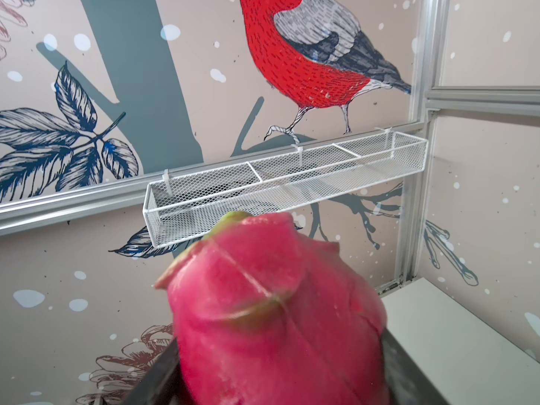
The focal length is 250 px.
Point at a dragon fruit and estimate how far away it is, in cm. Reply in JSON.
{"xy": [279, 317], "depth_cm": 6.7}
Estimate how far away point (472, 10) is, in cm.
42.6
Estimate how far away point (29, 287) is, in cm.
36.2
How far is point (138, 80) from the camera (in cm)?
33.9
